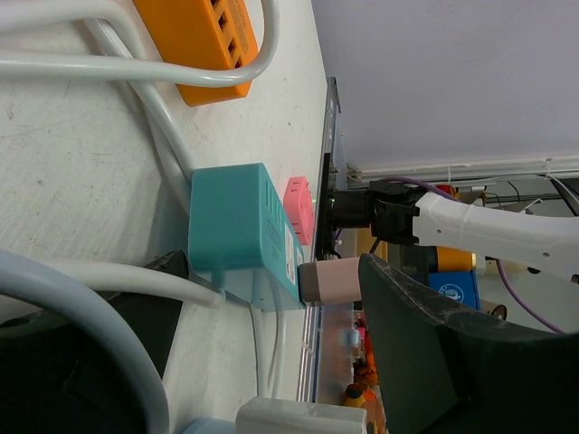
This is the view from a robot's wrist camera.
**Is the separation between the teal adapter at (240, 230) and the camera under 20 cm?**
yes

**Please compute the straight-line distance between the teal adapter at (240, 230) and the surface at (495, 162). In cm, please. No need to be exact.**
89 cm

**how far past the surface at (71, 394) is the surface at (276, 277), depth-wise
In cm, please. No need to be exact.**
9 cm

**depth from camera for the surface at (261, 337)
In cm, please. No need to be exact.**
27 cm

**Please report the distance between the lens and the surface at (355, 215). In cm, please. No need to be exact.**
54 cm

